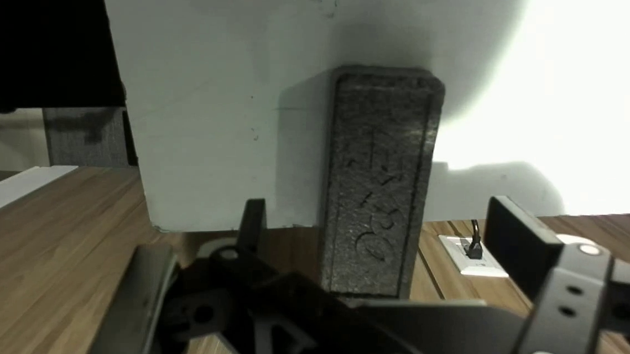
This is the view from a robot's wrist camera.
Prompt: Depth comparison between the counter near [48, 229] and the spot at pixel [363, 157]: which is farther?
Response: counter near [48, 229]

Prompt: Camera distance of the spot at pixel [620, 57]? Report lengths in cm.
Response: 20.6

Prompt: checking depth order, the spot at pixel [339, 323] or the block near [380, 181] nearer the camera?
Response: spot at pixel [339, 323]

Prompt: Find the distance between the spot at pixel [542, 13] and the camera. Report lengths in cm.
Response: 20.1

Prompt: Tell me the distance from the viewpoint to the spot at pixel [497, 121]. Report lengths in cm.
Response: 21.7

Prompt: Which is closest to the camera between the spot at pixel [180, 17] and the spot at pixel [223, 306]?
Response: spot at pixel [223, 306]

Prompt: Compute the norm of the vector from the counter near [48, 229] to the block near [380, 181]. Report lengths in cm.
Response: 89.2

